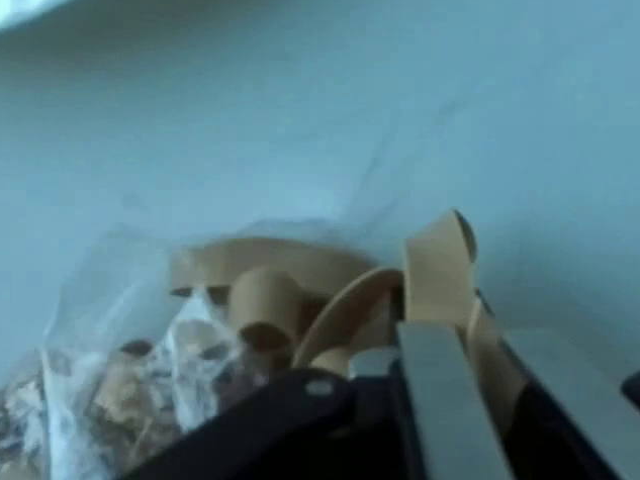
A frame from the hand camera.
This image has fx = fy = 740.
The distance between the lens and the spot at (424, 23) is 171 millimetres.
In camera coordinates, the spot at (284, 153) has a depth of 187 millimetres.
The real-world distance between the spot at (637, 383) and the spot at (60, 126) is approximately 147 millimetres.
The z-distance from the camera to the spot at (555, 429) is 111 millimetres.
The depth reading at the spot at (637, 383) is 126 millimetres.
